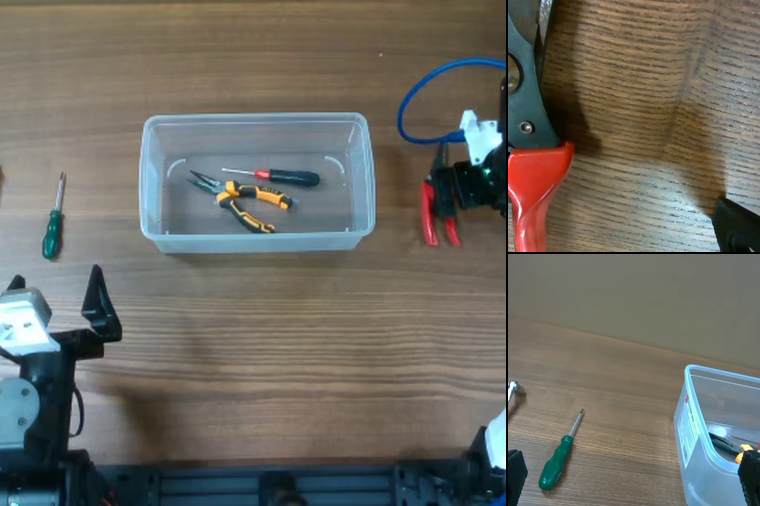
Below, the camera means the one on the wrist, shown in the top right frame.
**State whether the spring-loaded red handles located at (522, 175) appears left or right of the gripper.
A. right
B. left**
B.

